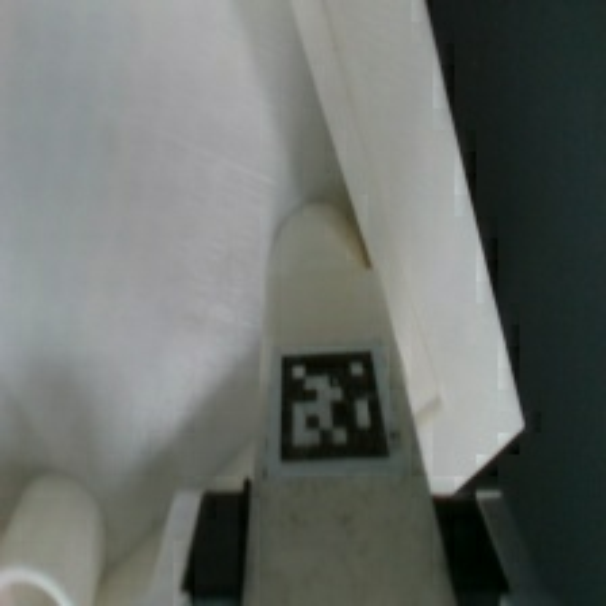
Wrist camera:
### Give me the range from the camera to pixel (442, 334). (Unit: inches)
5.0 in

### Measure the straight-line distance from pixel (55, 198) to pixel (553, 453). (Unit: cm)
19.1 cm

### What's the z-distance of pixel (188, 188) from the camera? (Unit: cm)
13.6 cm

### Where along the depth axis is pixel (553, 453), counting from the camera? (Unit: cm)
17.5 cm

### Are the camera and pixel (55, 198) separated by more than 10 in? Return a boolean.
False

